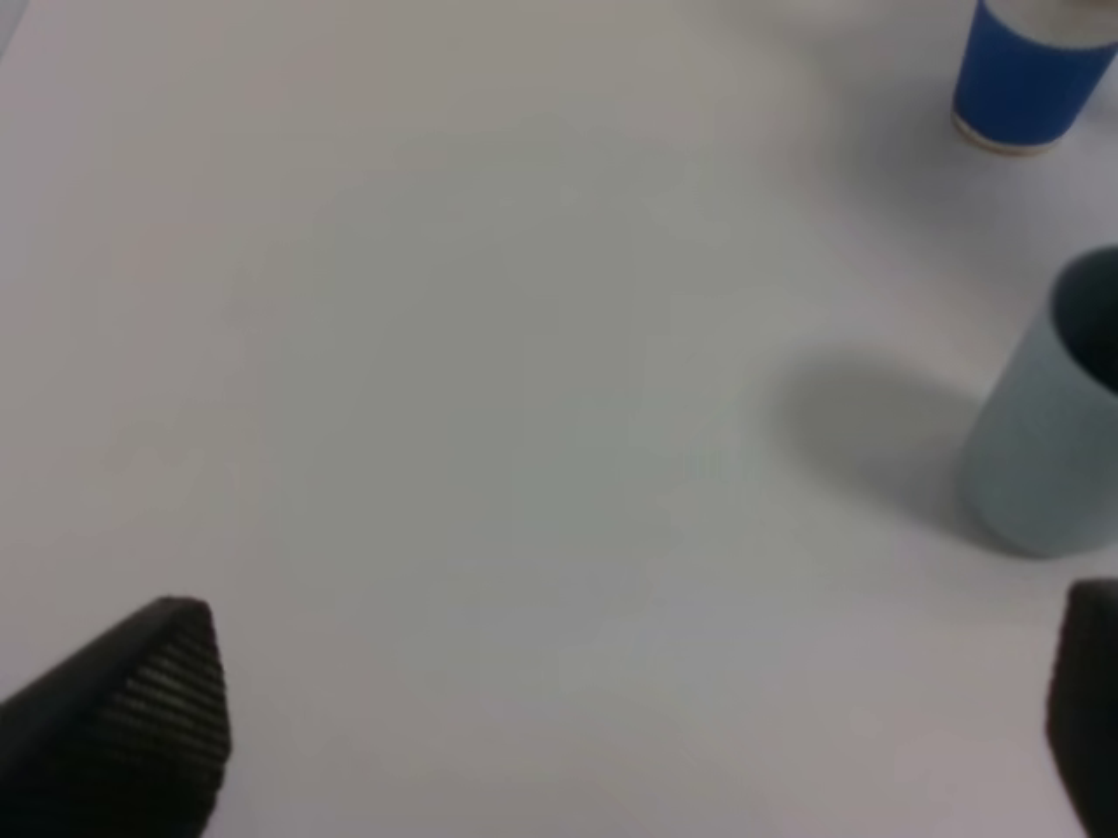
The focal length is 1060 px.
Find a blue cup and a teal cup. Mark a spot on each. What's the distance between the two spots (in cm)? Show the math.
Blue cup: pixel (1026, 82), depth ≈ 46.8 cm
Teal cup: pixel (1038, 470), depth ≈ 35.5 cm
Difference in the image plane ≈ 16.9 cm
Depth difference = 46.8 − 35.5 = 11.3 cm
Straight-line distance = √(difference in the image plane² + depth difference²) = √(16.9² + 11.3²) = 20.3 cm
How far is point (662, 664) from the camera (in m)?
0.357
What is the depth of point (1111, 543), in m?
0.386
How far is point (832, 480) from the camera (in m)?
0.404
